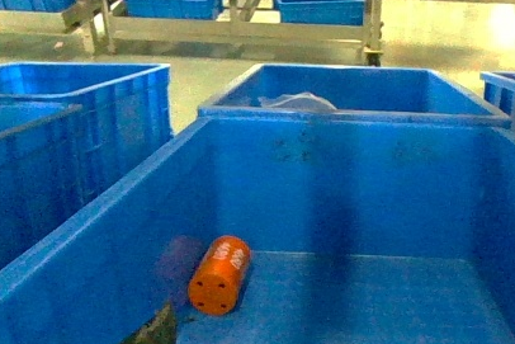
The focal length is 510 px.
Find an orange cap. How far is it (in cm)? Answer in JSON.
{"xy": [216, 282], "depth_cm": 45.4}
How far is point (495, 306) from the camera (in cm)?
49.5
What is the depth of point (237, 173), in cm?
55.3
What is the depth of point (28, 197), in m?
0.485
